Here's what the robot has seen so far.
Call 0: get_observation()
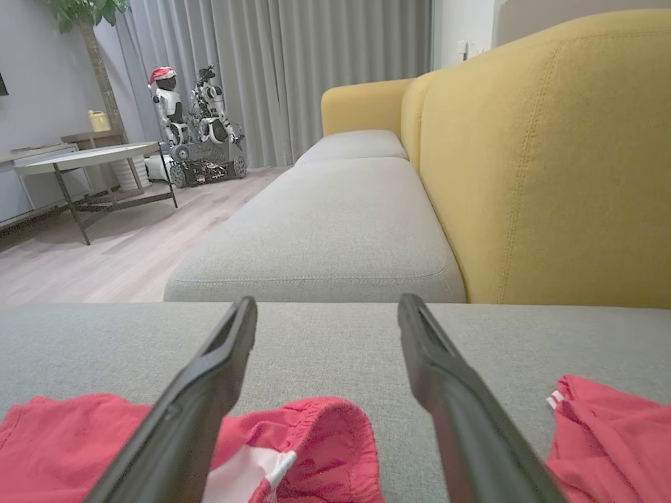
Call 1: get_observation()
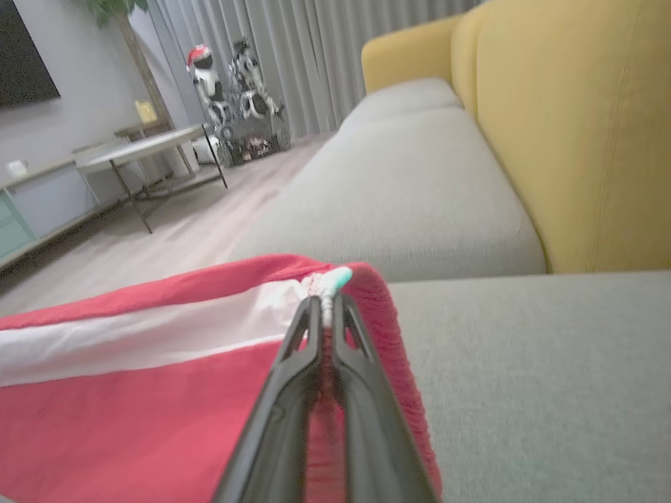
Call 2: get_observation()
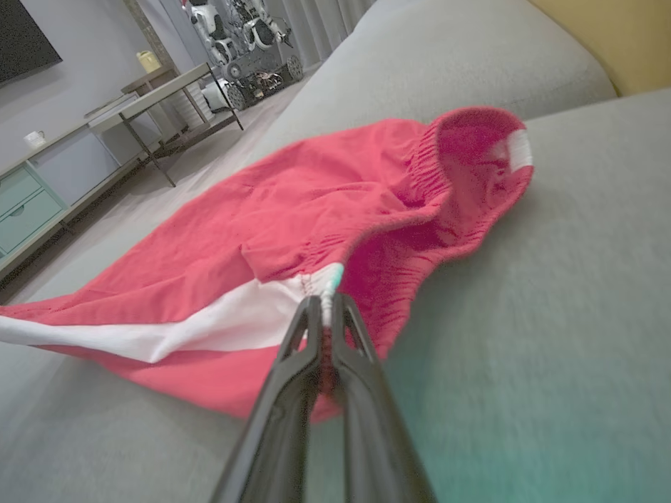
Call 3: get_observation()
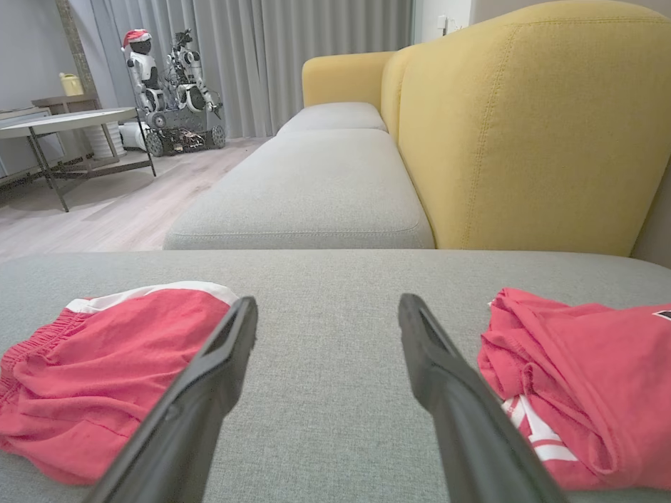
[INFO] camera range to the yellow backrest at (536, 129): 513 mm
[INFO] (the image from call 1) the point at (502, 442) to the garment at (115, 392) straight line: 219 mm
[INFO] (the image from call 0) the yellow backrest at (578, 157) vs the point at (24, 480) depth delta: 214 mm
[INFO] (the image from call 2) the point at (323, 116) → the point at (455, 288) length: 482 mm
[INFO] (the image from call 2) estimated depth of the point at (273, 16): 3211 mm
